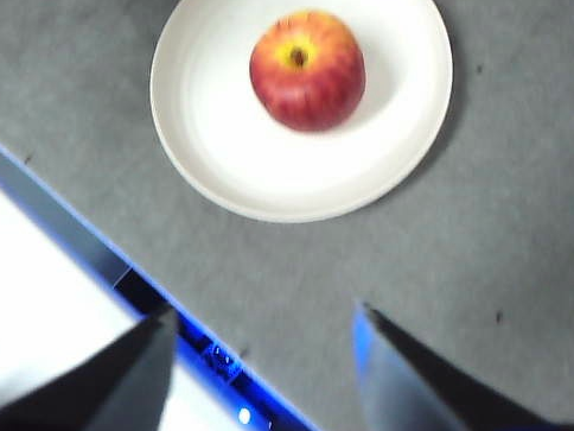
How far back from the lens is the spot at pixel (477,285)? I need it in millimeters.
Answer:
339
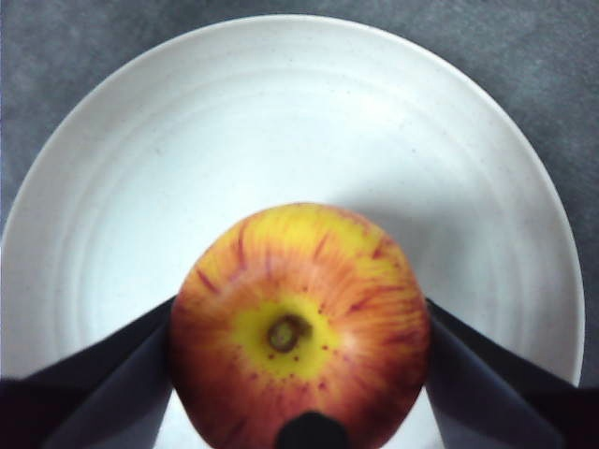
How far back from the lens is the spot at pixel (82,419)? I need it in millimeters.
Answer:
75
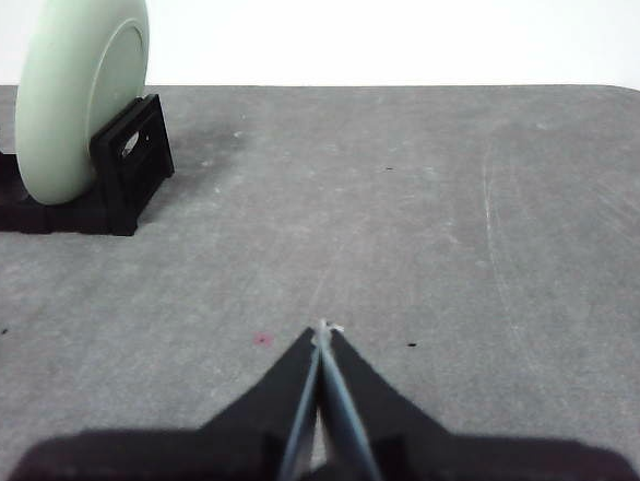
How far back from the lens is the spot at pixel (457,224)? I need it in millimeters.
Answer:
396
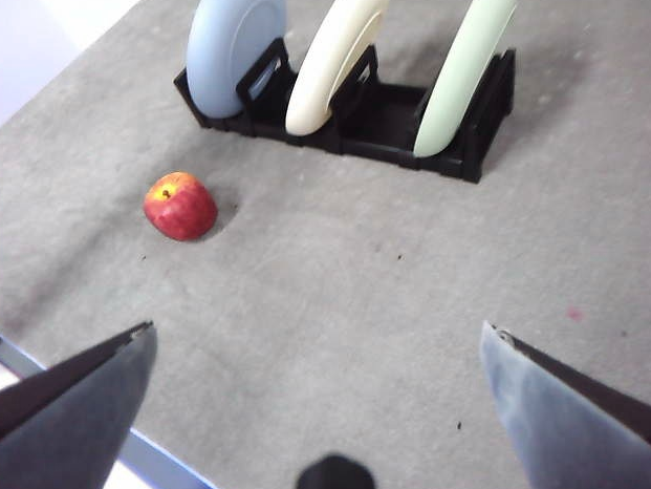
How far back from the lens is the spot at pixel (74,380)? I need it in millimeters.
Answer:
92
